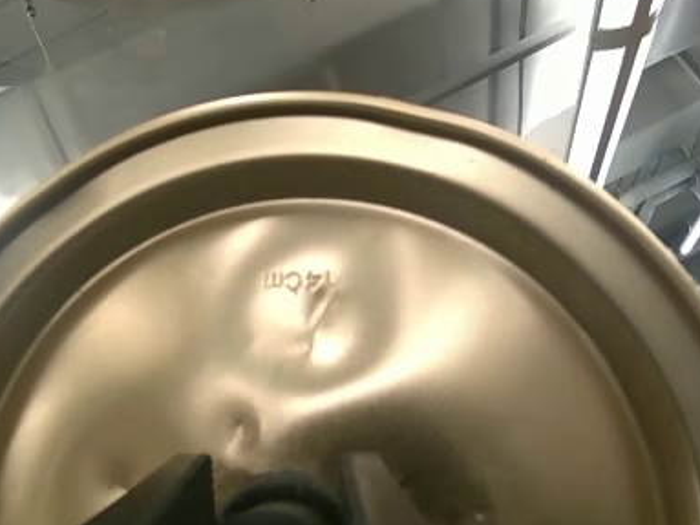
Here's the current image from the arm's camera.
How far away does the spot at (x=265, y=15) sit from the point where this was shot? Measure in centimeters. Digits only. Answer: 181.0
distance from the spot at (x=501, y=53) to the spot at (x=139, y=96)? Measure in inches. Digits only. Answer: 42.1
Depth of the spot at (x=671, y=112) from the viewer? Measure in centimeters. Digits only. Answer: 321.4
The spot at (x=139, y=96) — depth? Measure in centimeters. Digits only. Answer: 186.7
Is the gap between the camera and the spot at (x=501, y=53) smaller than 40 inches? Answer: No.
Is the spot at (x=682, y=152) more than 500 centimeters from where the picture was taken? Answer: No.
